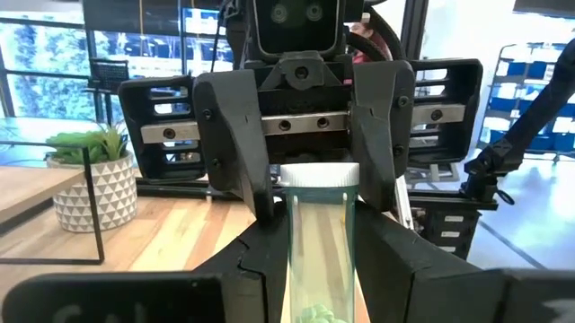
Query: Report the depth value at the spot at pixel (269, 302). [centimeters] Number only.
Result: 7
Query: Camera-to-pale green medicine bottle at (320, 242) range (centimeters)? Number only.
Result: 9
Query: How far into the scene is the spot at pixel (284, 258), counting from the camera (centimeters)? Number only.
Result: 8
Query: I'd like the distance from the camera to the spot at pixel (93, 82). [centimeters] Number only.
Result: 354
